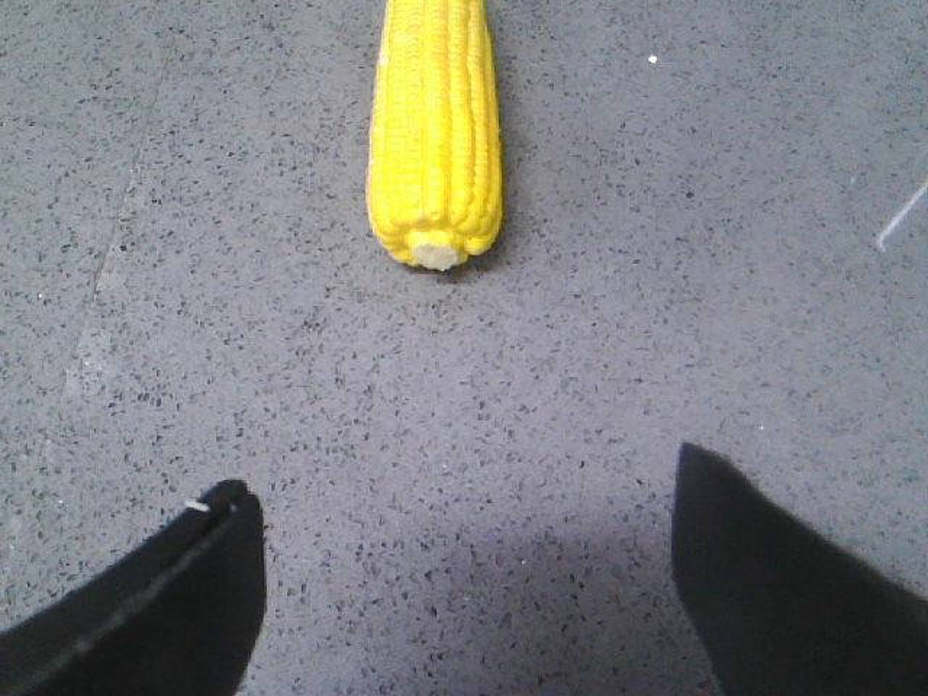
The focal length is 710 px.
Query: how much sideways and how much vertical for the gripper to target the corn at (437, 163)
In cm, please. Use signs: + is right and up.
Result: [-1.2, 3.8]
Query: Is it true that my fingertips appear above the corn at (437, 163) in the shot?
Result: no
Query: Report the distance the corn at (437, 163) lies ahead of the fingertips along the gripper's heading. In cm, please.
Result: 16.2
